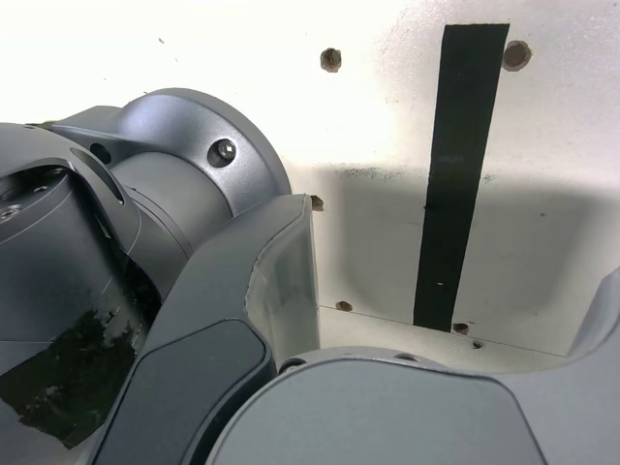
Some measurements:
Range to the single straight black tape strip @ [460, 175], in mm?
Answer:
155 millimetres.
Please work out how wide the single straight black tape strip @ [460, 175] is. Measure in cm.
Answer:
2.0 centimetres.
